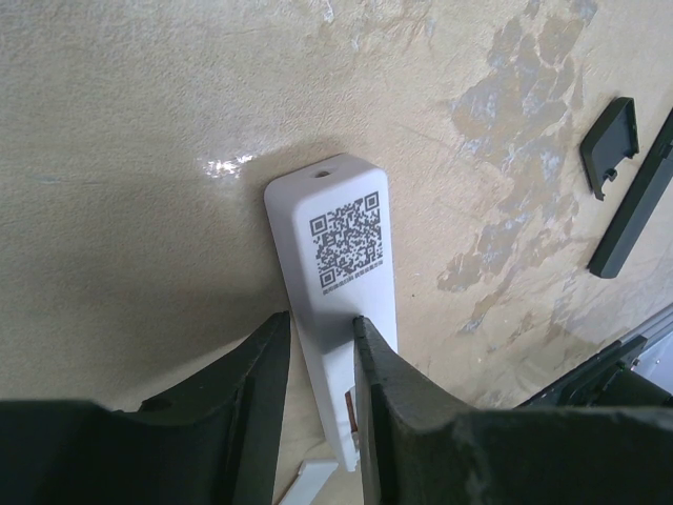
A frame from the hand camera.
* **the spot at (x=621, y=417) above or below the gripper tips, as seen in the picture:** below
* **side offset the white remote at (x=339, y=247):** right by 7 millimetres
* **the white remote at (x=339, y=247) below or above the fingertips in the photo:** above
